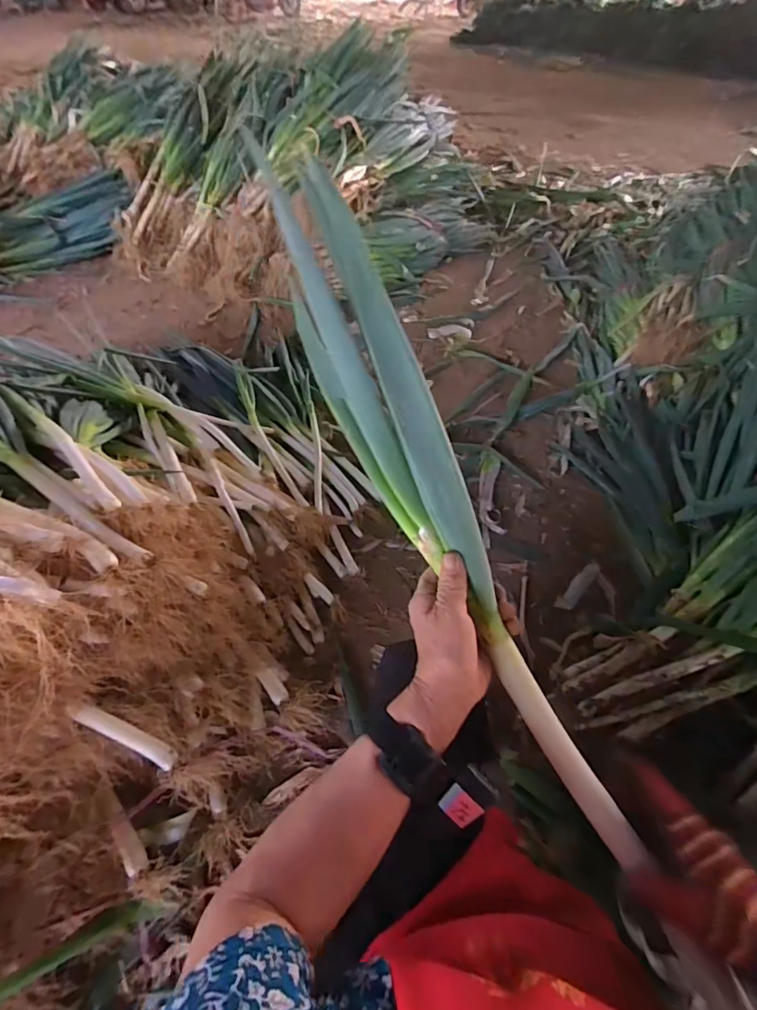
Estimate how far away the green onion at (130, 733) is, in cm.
64.7
